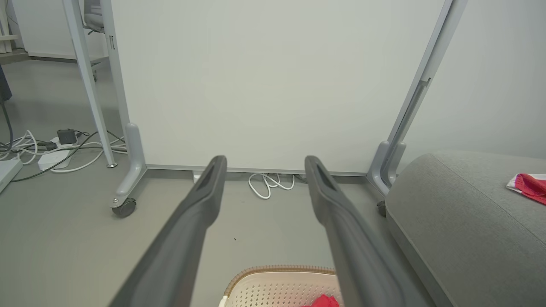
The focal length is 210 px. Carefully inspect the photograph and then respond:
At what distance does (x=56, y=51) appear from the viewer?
2153mm

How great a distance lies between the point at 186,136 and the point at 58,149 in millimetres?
656

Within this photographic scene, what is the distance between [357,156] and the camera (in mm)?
853

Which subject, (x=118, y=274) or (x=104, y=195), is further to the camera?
(x=104, y=195)

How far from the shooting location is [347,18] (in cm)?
59.7

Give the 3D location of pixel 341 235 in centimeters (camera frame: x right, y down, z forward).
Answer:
(2.1, 2.6, 6.1)

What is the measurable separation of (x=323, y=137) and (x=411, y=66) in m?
0.376

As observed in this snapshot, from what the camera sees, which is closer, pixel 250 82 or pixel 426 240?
pixel 426 240

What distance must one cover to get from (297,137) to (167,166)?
0.505 metres

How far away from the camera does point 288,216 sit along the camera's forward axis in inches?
28.81

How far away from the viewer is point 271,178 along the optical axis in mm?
887

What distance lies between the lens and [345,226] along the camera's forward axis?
63 mm

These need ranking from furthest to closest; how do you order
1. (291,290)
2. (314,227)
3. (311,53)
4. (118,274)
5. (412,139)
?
(412,139)
(314,227)
(311,53)
(118,274)
(291,290)

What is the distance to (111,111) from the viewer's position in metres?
1.377

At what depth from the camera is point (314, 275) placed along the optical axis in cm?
42.1

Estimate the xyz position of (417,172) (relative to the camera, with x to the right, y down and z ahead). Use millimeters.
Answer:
(404, 72, 569)

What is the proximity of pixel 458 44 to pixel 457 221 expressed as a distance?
59.5cm

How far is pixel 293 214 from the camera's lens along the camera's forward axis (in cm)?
74.5

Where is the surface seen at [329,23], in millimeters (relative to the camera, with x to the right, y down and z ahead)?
(168, -364, 600)

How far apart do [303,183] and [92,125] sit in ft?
3.912

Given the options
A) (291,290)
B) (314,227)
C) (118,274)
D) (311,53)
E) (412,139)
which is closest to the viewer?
(291,290)

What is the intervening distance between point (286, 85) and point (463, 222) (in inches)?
22.43

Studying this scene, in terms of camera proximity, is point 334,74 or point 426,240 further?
point 334,74
